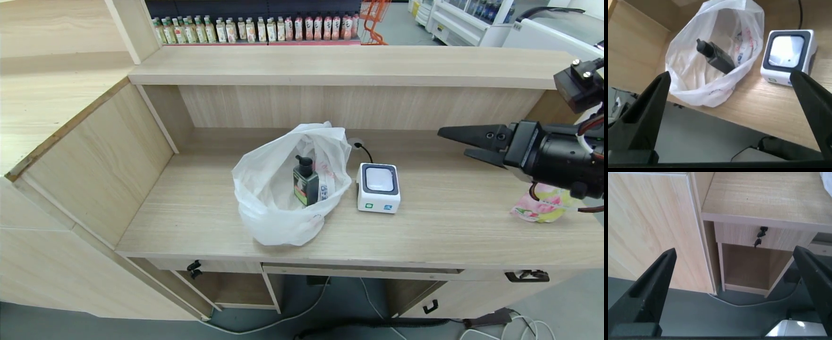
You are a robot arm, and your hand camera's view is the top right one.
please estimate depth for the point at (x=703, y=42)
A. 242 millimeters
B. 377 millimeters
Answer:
B. 377 millimeters
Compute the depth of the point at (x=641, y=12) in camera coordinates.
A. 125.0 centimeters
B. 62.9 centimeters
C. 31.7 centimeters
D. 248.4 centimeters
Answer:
B. 62.9 centimeters
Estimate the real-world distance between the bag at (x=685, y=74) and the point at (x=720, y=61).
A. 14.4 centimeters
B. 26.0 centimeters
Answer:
A. 14.4 centimeters
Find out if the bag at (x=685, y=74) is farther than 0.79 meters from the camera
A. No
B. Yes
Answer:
A. No
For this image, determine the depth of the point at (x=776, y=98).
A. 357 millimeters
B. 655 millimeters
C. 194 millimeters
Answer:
A. 357 millimeters
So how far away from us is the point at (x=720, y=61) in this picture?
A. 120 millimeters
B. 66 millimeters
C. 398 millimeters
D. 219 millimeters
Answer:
C. 398 millimeters
